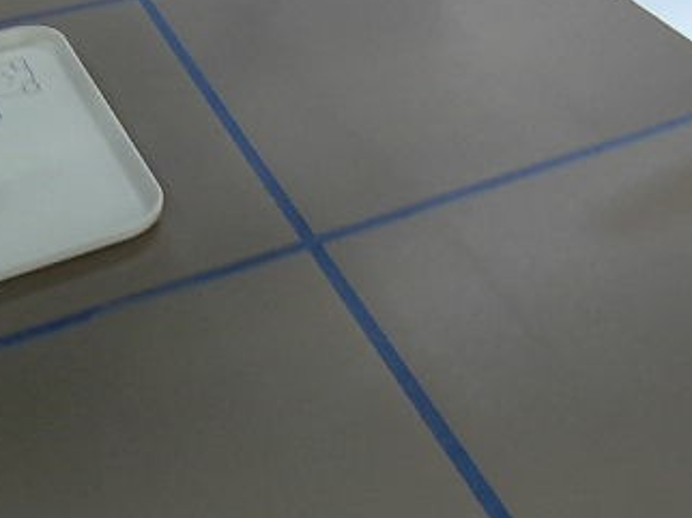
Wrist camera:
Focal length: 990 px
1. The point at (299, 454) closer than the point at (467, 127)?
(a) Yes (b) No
a
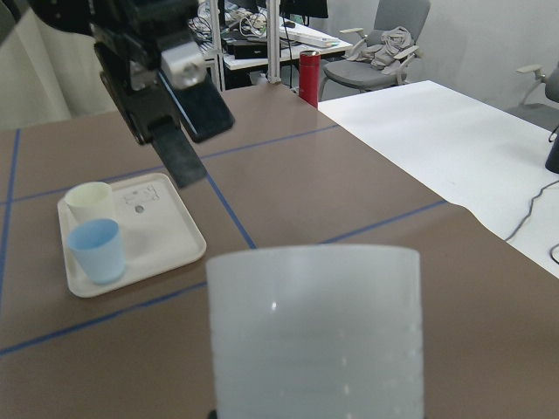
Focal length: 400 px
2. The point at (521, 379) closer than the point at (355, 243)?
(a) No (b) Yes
b
